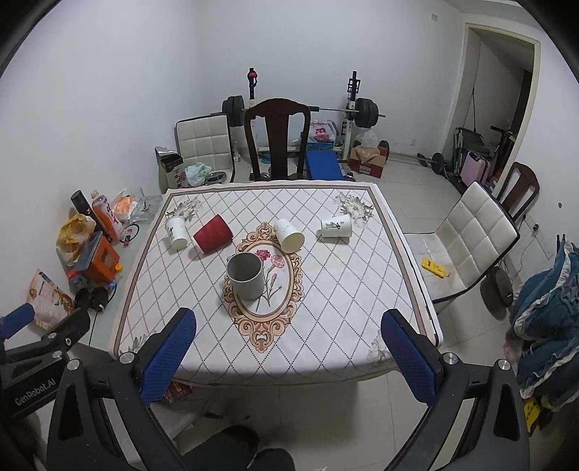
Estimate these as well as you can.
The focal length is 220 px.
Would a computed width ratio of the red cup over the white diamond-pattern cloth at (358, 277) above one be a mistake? Yes
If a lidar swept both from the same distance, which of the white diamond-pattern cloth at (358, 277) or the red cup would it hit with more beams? The white diamond-pattern cloth
